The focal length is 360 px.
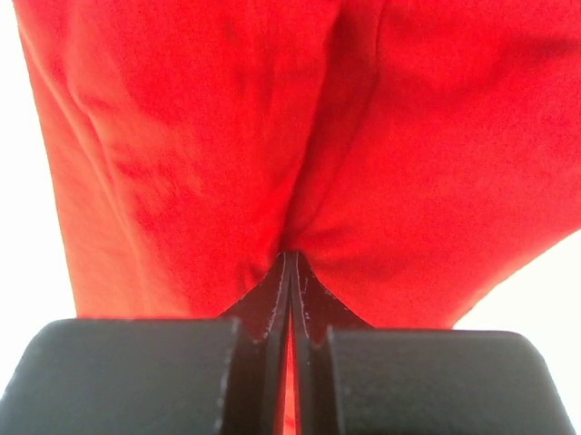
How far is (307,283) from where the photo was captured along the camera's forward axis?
0.105 metres

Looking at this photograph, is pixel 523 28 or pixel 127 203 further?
pixel 127 203

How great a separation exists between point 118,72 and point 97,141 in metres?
0.035

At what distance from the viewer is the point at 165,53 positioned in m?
0.127

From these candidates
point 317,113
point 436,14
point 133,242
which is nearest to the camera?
point 436,14

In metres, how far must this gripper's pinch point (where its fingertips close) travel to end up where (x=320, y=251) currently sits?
0.021

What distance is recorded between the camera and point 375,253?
0.535 feet

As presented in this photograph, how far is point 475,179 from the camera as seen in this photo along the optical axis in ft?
0.485

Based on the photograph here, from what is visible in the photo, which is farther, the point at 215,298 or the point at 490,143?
the point at 215,298

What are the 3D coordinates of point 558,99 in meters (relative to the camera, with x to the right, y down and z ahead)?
(0.099, -0.044, 0.130)

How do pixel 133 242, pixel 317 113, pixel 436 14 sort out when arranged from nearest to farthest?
pixel 436 14
pixel 317 113
pixel 133 242

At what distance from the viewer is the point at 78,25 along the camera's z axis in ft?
0.415

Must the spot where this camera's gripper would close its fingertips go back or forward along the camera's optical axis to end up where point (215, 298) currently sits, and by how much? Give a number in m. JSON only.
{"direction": "forward", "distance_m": 0.027}

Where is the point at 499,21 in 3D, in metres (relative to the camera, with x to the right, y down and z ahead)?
(0.069, -0.066, 0.118)

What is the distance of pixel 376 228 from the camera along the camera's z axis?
158mm

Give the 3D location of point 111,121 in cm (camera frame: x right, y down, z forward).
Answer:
(-7.3, -3.8, 14.0)

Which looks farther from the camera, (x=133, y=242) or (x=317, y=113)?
(x=133, y=242)

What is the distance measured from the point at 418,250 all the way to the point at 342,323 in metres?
0.093

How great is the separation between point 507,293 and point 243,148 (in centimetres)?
15.5

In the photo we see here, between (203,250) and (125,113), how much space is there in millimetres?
67

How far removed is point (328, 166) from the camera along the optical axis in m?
0.152

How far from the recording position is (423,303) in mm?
172

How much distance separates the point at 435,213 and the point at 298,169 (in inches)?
2.49

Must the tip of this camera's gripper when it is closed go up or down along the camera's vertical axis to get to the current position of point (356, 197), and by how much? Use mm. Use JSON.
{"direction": "up", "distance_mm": 26}

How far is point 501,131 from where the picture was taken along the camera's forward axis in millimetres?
140

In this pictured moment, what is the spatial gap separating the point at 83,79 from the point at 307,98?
8.7 cm

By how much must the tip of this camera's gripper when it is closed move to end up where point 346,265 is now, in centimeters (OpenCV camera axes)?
(2.6, 0.5, 1.7)
